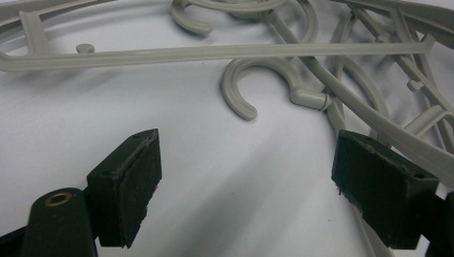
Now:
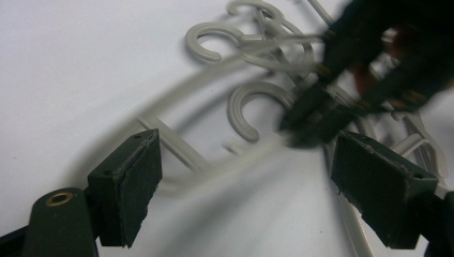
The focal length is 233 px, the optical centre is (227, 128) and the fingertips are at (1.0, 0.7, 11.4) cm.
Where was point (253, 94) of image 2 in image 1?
[249, 68]
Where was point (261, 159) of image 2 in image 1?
[261, 142]
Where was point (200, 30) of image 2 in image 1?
out of view
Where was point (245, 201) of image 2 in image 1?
[244, 187]
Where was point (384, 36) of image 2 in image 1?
out of view
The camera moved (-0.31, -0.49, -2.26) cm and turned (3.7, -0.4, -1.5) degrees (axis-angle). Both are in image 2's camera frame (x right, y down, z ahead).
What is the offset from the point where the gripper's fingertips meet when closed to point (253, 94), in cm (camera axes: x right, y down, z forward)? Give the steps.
In image 1: (249, 68)
Lens distortion: small
With the camera's turn undone = (249, 68) rotated by (-3.7, 0.4, 1.5) degrees = (252, 84)
Shift in y = 84 - 94 = -10 px
Pixels from centre = 84 - 128 = -44 px
Depth = (focal length * move down - pixels from centre * move ahead) / shift = (233 * (-0.49) - (-44) * (-2.26)) / (-10) = (-114.17 - 99.44) / (-10) = -213.61 / (-10) = 21.4 cm
Right of the camera = (x - centre x) * depth / focal length = (253 - 227) * 21.4 / 233 = 2.4 cm
Down from the camera = (y - centre y) * depth / focal length = (94 - 128) * 21.4 / 233 = -3.1 cm
Offset = (right, down, depth) - fingertips = (2.4, -3.1, 21.4) - (1.0, 0.7, 11.4) = (1.4, -3.8, 10.0) cm
Between the fingers? no
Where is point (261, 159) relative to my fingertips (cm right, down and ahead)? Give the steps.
In image 1: (261, 142)
Lens distortion: small
With the camera's turn undone = (261, 142) rotated by (-3.7, 0.4, 1.5) degrees = (262, 158)
Shift in x = 262 - 261 = 1 px, too small to triangulate
Depth by eye: about 18.5 cm
Right of the camera = (x - centre x) * depth / focal length = (261 - 227) * 18.5 / 233 = 2.7 cm
Down from the camera = (y - centre y) * depth / focal length = (159 - 128) * 18.5 / 233 = 2.5 cm
Offset = (right, down, depth) - fingertips = (2.7, 2.5, 18.5) - (1.0, 0.7, 11.4) = (1.7, 1.8, 7.1) cm
Between the fingers? no
